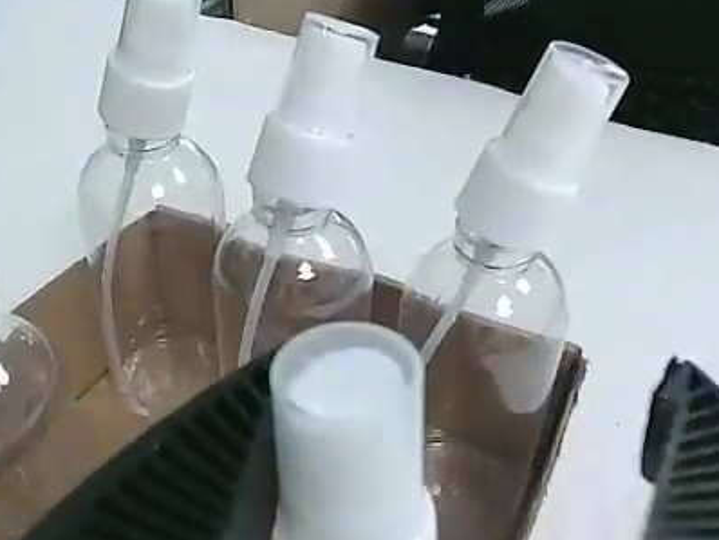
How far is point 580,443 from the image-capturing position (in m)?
0.299

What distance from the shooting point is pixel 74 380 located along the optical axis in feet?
0.924

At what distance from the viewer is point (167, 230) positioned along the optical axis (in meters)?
0.235

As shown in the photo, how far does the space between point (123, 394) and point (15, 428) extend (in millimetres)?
105

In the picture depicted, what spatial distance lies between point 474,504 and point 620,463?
75mm

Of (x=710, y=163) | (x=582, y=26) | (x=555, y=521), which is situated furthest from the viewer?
(x=582, y=26)

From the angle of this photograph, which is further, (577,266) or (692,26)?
(692,26)

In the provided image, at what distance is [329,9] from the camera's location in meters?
1.405

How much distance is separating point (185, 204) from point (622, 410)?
18.6 cm

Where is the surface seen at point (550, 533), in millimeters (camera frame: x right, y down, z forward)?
(62, 86, 269)

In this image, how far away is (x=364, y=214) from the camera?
1.326ft

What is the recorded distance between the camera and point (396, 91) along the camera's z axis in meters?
0.509

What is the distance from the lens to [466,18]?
657 mm

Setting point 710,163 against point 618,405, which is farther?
point 710,163

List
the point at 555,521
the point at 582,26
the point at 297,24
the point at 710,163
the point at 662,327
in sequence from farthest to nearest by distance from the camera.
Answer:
the point at 297,24, the point at 582,26, the point at 710,163, the point at 662,327, the point at 555,521

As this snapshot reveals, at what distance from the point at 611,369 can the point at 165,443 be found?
0.257 meters

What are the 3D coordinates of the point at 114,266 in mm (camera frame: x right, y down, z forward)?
(-75, -1, 249)

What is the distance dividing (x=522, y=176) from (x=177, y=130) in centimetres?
9.5

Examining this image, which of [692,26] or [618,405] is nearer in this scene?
[618,405]

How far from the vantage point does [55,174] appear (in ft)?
1.353

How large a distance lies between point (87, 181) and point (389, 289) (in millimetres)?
100

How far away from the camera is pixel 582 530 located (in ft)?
0.890

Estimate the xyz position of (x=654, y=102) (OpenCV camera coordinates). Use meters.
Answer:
(0.222, -0.126, 0.606)
